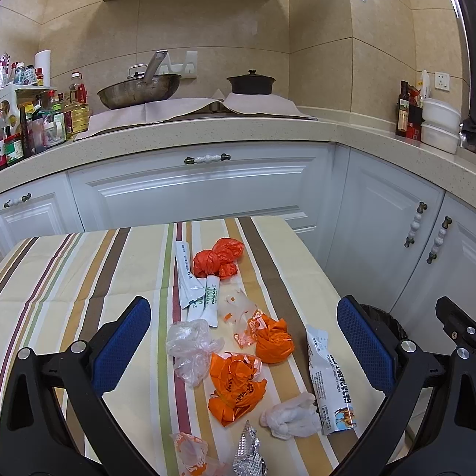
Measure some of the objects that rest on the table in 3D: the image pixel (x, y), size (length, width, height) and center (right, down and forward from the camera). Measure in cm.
orange plastic bag: [237, 393]; [8.2, 5.5, 4.7]; [-0.2, 14.7, 19.1] cm
white snack wrapper: [331, 393]; [12.4, 3.2, 3.2]; [9.2, 15.3, 19.4] cm
white plastic bag: [191, 344]; [6.7, 5.4, 4.4]; [-5.3, 12.4, 23.0] cm
white snack wrapper: [191, 289]; [11.9, 3.7, 3.2]; [-7.8, 5.3, 35.1] cm

